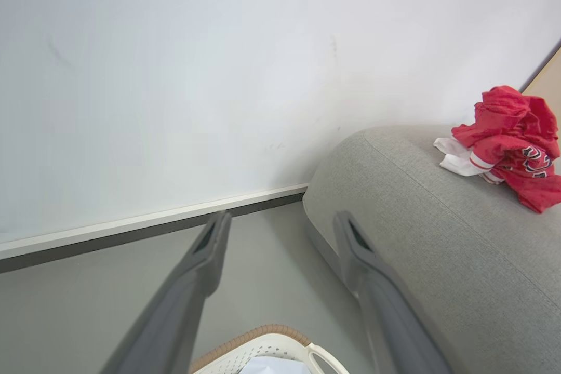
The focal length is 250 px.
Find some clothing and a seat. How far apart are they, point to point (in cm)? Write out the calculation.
Clothing: pixel (508, 141), depth ≈ 36.7 cm
Seat: pixel (461, 249), depth ≈ 36.7 cm
Offset in the image plane ≈ 17.9 cm
Depth offset = 36.7 - 36.7 = 0.0 cm
Total distance = √(offset in the image plane² + depth offset²) = √(17.9² + 0.0²) = 17.9 cm
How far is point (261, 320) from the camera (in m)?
0.501
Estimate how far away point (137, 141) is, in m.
0.407
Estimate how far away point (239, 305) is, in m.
0.512
